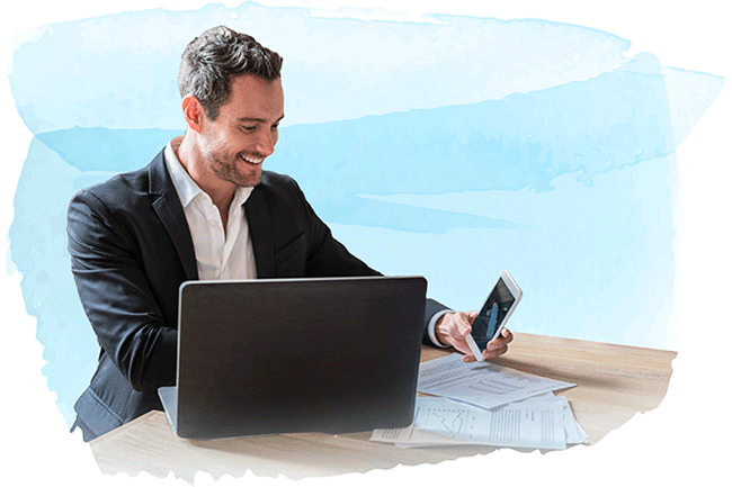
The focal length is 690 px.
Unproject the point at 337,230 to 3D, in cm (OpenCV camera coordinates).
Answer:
(-15, -7, 370)

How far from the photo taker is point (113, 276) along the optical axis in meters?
1.42

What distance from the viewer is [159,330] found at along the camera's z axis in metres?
1.32

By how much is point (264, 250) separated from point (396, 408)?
2.40ft

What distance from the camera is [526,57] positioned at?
133 inches

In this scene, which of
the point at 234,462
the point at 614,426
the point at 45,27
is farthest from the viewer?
the point at 45,27

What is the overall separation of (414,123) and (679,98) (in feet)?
4.14

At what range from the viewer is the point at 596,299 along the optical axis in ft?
11.6

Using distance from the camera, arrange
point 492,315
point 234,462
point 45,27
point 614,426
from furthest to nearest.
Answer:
point 45,27, point 492,315, point 614,426, point 234,462

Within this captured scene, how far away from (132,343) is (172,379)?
106 millimetres

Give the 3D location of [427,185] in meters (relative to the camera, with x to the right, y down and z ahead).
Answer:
(0.32, -0.31, 3.58)

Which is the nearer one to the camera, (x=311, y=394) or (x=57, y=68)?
(x=311, y=394)

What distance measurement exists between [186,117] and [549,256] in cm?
233

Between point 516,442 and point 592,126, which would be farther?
point 592,126

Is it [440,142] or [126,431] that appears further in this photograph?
[440,142]

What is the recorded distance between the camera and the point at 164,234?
1.55 m

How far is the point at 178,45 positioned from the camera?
3295 millimetres

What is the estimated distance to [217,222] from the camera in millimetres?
1669

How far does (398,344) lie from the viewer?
1086 millimetres

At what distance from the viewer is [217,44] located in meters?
1.64

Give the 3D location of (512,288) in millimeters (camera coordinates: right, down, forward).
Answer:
(311, 95, 1453)

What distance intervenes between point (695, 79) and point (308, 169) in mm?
1922

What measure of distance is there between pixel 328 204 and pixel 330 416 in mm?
2640
